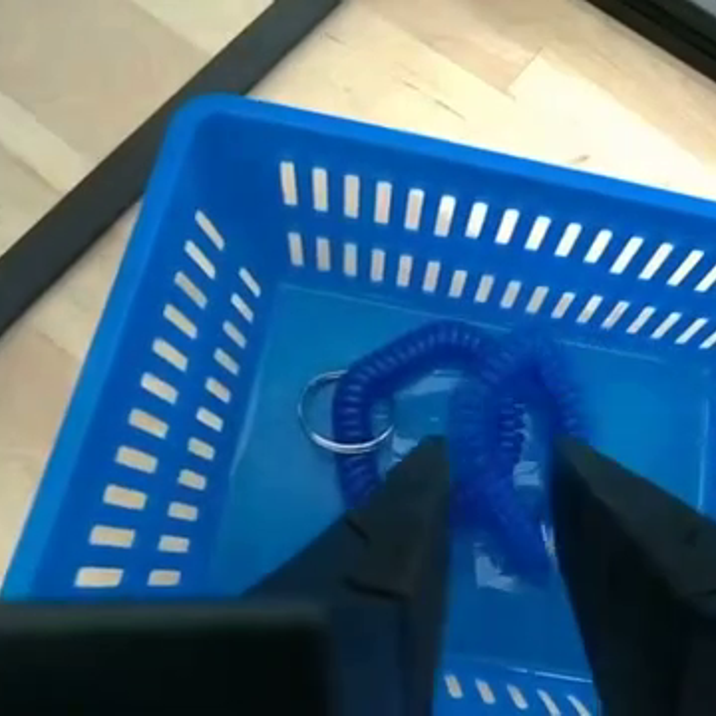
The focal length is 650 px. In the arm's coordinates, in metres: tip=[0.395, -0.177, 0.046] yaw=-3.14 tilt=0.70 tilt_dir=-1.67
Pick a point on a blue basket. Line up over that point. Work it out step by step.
Blue basket: pixel (211, 299)
Spot straight below the gripper: (471, 499)
Error right in the picture ≈ -0.059 m
Error up in the picture ≈ 0.038 m
Picture right, in the arm's axes = (cos(yaw), sin(yaw)) = (cos(-3.14), sin(-3.14)) = (-1.000, -0.002)
Picture up, in the arm's axes = (-sin(yaw), cos(yaw)) = (0.002, -1.000)
Move = error right × picture right + error up × picture up = -0.059 × (-1.000, -0.002) + 0.038 × (0.002, -1.000) = (0.059, -0.038) m
Goal = tip + move = (0.395, -0.177) + (0.059, -0.038) = (0.454, -0.215) m
Distance to move = √(0.059² + (-0.038)²) = 0.070 m
Lined up already (within 0.02 m)? 0.070 ≥ 0.02, so no
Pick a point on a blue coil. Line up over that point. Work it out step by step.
Blue coil: pixel (480, 430)
Spot straight below the gripper: (471, 499)
Error right in the picture ≈ 0.003 m
Error up in the picture ≈ 0.017 m
Picture right, in the arm's axes = (cos(yaw), sin(yaw)) = (cos(-3.14), sin(-3.14)) = (-1.000, -0.002)
Picture up, in the arm's axes = (-sin(yaw), cos(yaw)) = (0.002, -1.000)
Move = error right × picture right + error up × picture up = 0.003 × (-1.000, -0.002) + 0.017 × (0.002, -1.000) = (-0.003, -0.017) m
Goal = tip + move = (0.395, -0.177) + (-0.003, -0.017) = (0.392, -0.194) m
Distance to move = √((-0.003)² + (-0.017)²) = 0.017 m
Lined up already (within 0.02 m)? 0.017 < 0.02, so yes
